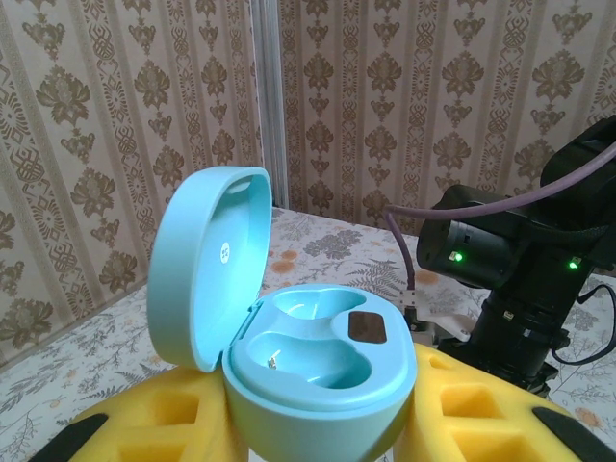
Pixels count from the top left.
How much distance separates the camera from the spot at pixel column 314, row 397? -> Approximately 61 mm
Give the depth of the spot at pixel column 226, row 402 relative to the camera. -> Approximately 68 mm
The charging case at column 318, row 371 is how far from the camera? -> Approximately 77 mm
Tell me the distance from the viewpoint to the spot at pixel column 241, row 271. -> Approximately 103 mm
